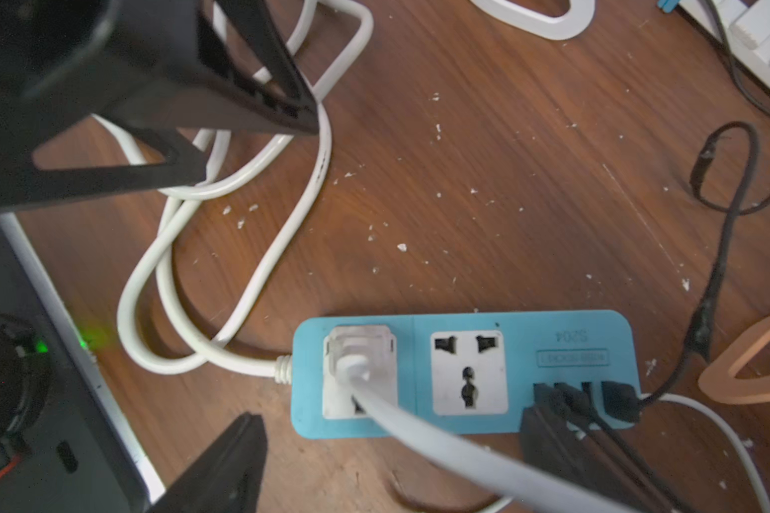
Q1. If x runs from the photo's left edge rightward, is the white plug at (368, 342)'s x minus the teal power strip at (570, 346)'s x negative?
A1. yes

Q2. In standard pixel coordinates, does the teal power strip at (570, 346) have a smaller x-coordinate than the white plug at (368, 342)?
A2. no

